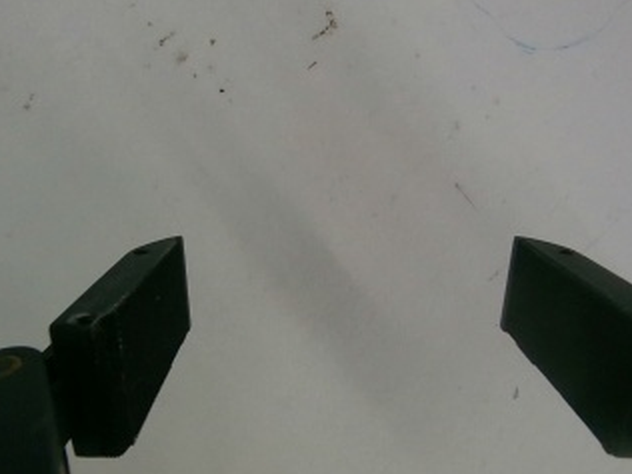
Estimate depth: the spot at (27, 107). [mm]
Depth: 182 mm.
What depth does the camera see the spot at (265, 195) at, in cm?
About 19.2 cm.
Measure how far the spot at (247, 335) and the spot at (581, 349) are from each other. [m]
Roughly 0.140 m in a straight line.
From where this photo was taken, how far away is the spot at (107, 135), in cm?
18.5 cm, roughly.
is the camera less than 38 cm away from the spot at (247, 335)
yes
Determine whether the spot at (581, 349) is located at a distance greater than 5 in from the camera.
no
